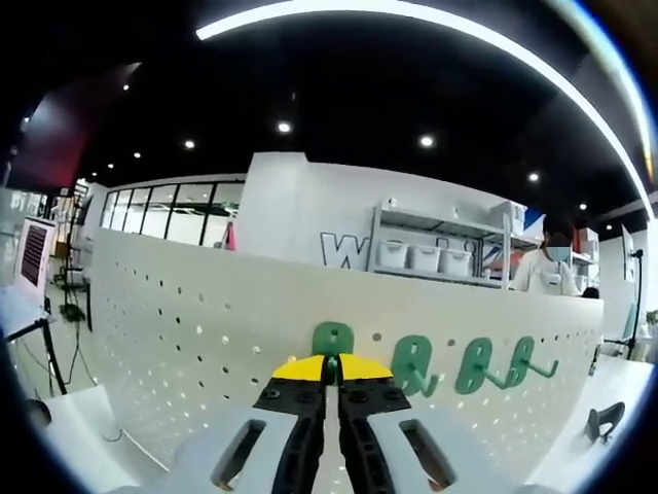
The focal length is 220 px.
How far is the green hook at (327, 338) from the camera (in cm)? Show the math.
Actual size ≈ 2.5 cm
Endpoints: (313, 337), (354, 341)
Size in the image = sqrt((354 - 313)^2 + (341 - 337)^2) = 41 px
Distance from the camera = focal length * actual size / size in the image = 220 * 2.5 / 41 = 13.4 cm
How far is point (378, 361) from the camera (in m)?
0.122
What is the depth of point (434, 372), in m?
0.117
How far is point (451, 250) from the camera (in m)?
1.873
